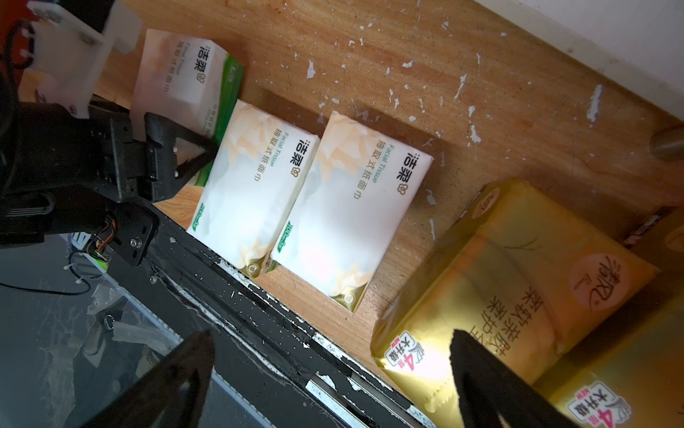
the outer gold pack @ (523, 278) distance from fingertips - 123 mm
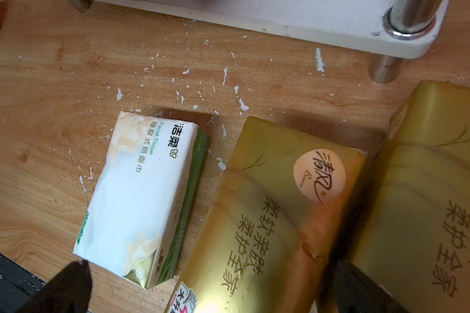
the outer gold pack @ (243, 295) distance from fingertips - 63 mm
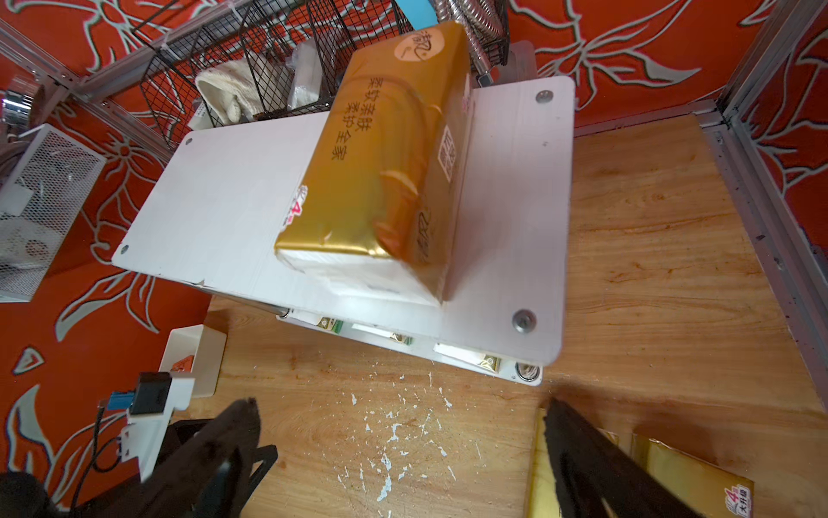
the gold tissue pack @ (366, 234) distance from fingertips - 71 mm
